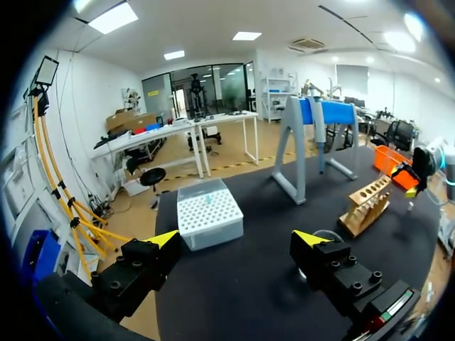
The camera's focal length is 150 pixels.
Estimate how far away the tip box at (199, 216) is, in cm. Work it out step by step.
Real size: about 13.3 cm
Edge pixels: (177, 223), (238, 205)
Size in the image = sqrt((238 - 177)^2 + (223 - 205)^2) = 64 px
Distance = focal length * real size / size in the image = 150 * 13.3 / 64 = 31.2 cm
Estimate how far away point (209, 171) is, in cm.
204.8
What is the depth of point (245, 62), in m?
4.524
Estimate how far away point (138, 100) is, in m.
3.723
